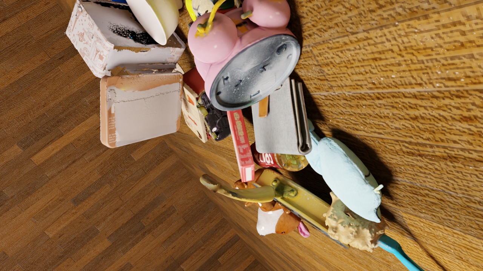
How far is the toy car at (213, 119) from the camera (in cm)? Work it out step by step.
Edge pixels: (203, 91), (223, 139)
Physical size ≈ 11.0 cm
Apparent size = sqrt((223 - 203)^2 + (139 - 91)^2) = 52 px
Focal length ≈ 350 px
Distance from the camera = focal length * physical size / apparent size = 350 * 11.0 / 52 = 74.0 cm
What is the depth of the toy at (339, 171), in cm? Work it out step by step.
Edge pixels: (310, 135), (380, 215)
Physical size ≈ 14.2 cm
Apparent size = sqrt((380 - 310)^2 + (215 - 135)^2) = 106 px
Distance from the camera = focal length * physical size / apparent size = 350 * 14.2 / 106 = 46.9 cm
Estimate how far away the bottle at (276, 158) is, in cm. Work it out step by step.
Edge pixels: (251, 150), (307, 165)
Physical size ≈ 10.4 cm
Apparent size = sqrt((307 - 251)^2 + (165 - 150)^2) = 58 px
Distance from the camera = focal length * physical size / apparent size = 350 * 10.4 / 58 = 62.8 cm
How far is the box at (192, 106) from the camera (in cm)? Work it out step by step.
Edge pixels: (194, 67), (203, 142)
Physical size ≈ 17.3 cm
Apparent size = sqrt((203 - 194)^2 + (142 - 67)^2) = 76 px
Distance from the camera = focal length * physical size / apparent size = 350 * 17.3 / 76 = 79.7 cm
